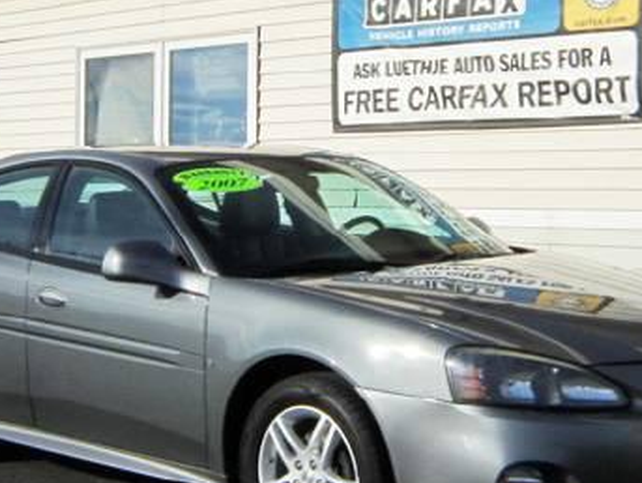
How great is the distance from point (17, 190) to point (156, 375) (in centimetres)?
141

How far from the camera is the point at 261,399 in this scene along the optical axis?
176 inches

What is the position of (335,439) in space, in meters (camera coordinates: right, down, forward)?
(0.05, 0.65, 4.23)

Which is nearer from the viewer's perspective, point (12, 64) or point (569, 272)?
point (569, 272)

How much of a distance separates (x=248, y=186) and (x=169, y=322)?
772mm

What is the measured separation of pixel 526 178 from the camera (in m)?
8.08

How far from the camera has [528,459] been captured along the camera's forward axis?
3.85 m

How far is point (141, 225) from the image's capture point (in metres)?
5.11

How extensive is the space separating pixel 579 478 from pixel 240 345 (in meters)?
1.27

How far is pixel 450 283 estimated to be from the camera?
4.57m

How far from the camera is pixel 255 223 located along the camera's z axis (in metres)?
5.05

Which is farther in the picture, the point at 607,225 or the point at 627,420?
the point at 607,225

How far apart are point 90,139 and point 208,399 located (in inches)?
251

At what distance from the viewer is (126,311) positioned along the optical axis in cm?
488

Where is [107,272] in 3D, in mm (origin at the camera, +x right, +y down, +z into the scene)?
(-782, 113, 4723)

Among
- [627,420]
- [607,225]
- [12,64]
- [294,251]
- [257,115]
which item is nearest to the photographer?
[627,420]

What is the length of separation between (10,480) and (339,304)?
7.37 ft

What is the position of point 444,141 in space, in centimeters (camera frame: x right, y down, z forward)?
(80, -65, 843)

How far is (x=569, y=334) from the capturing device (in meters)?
4.07

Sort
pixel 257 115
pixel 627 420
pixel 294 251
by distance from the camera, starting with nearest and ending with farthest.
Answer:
pixel 627 420, pixel 294 251, pixel 257 115

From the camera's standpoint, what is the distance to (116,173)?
5325 mm

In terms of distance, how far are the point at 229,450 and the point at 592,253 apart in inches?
150
